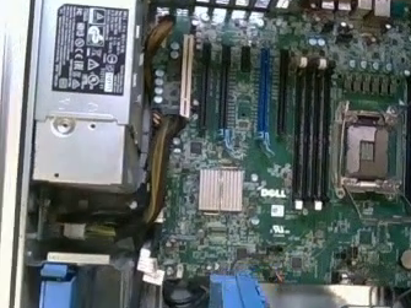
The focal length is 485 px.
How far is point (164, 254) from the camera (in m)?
0.494
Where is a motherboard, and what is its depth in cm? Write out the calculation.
Position in the image: (303, 144)
Edges: (299, 14), (299, 281)
Span in the image = 281 - 14 = 267 px
True span ≈ 28.6 cm
Distance from the camera = focal length * true span / span in the image = 485 * 28.6 / 267 = 52.0 cm
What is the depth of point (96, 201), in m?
0.417
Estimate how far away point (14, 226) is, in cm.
33.3
